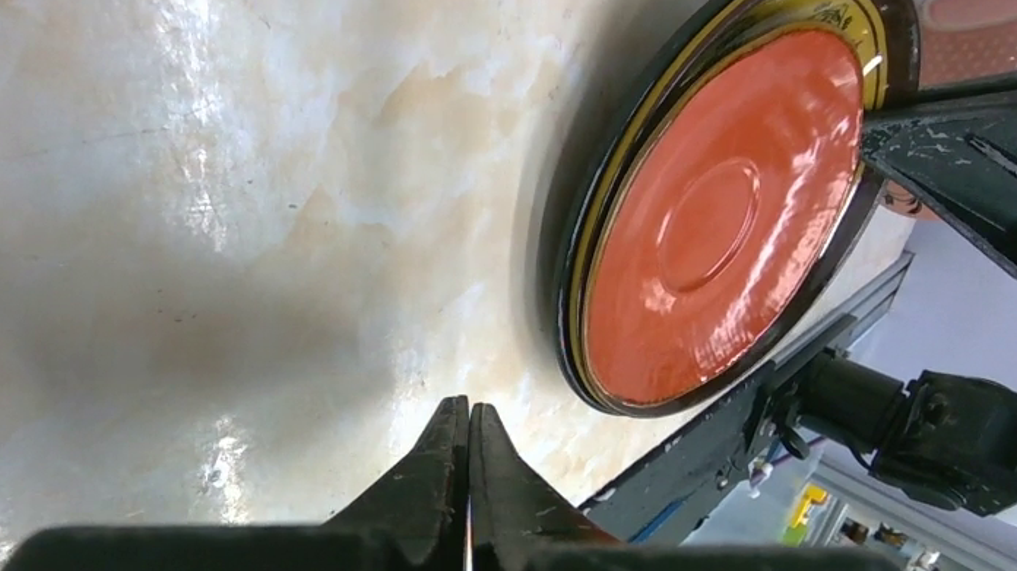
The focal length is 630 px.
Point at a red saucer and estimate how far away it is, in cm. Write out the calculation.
Location: (732, 194)
Opposite edges: (605, 392), (841, 39)
Apparent span = sqrt((841 - 605)**2 + (392 - 39)**2) = 425 px
Real span ~ 12.8 cm
Distance = focal length * real span / apparent span = 630 * 12.8 / 425 = 19.0 cm
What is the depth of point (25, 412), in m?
0.10
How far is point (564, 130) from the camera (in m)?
0.16
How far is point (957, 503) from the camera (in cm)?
41.0
